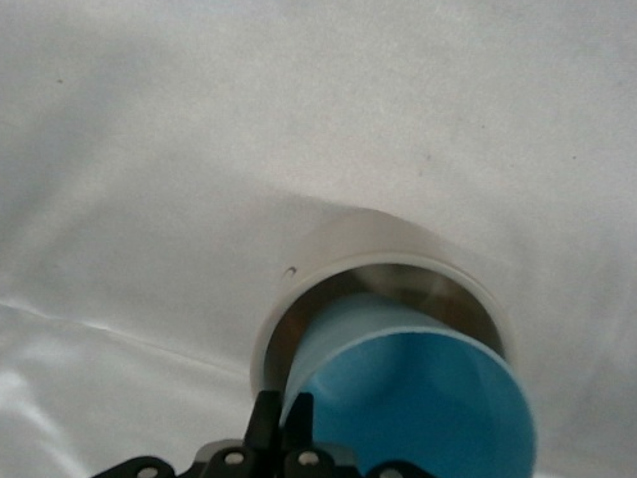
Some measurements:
**What's the camera's distance to the point at (464, 44)? (Unit: cm) Digits only.**
22.9

**Find a blue cup. Give the pixel, then the depth in cm.**
(413, 408), 21.2 cm

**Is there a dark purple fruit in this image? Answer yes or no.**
no

**Give a pixel on a mug, and its distance along the optical axis in cm.**
(345, 249), 22.8 cm

